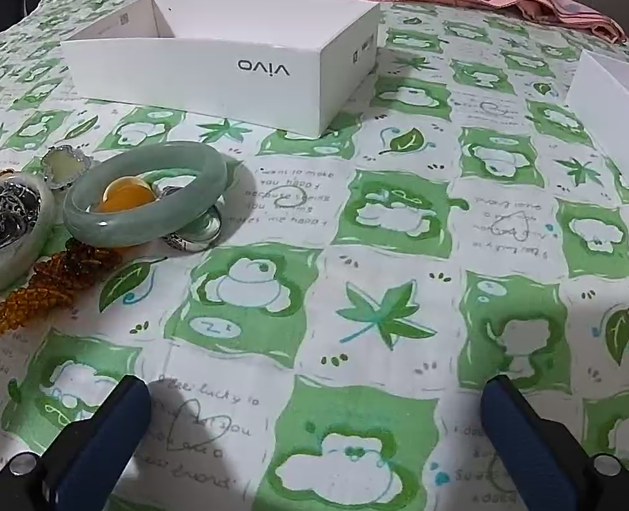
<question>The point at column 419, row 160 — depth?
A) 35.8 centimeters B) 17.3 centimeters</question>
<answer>B) 17.3 centimeters</answer>
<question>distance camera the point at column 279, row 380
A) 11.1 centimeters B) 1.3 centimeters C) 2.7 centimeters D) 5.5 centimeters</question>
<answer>A) 11.1 centimeters</answer>
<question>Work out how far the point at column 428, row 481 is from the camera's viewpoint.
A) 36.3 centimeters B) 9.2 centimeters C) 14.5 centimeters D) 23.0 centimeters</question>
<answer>B) 9.2 centimeters</answer>
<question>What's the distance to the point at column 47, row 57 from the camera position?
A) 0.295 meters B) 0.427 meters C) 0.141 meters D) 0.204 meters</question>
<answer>A) 0.295 meters</answer>
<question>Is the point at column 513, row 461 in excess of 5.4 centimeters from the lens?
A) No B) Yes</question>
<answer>B) Yes</answer>
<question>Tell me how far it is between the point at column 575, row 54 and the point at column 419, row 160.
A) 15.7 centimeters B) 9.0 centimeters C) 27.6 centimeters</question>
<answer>C) 27.6 centimeters</answer>
